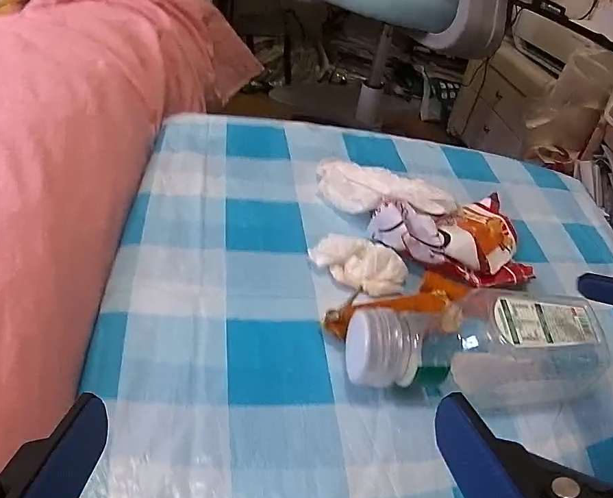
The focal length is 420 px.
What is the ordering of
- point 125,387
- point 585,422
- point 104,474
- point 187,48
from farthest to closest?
point 187,48 > point 585,422 > point 125,387 > point 104,474

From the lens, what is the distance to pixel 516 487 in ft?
0.225

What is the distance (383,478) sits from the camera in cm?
18.4

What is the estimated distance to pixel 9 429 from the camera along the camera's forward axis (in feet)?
0.446

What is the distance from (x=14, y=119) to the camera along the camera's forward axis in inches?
10.19

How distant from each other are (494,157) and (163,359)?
16.28 inches

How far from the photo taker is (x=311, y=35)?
1472 millimetres

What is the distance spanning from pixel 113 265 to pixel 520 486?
24.5 centimetres

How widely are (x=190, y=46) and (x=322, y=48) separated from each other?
1.062 metres

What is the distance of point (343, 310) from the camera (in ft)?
0.778

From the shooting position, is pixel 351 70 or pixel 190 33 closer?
pixel 190 33

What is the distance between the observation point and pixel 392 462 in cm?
19.1

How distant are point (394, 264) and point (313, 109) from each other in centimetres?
81.4

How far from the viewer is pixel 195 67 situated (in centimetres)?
51.8

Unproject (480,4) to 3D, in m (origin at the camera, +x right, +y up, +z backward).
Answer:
(0.282, 0.390, -0.549)

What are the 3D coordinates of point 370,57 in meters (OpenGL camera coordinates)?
(0.247, 0.706, -1.440)

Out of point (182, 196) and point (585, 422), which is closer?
point (585, 422)

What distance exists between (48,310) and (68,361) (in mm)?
28

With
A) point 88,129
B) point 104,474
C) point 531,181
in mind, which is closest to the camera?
point 104,474

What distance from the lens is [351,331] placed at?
0.699 feet

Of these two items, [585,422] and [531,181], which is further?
[531,181]

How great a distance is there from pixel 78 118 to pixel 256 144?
0.515 feet

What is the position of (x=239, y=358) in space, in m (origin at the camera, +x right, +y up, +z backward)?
(-0.035, -0.058, -0.218)
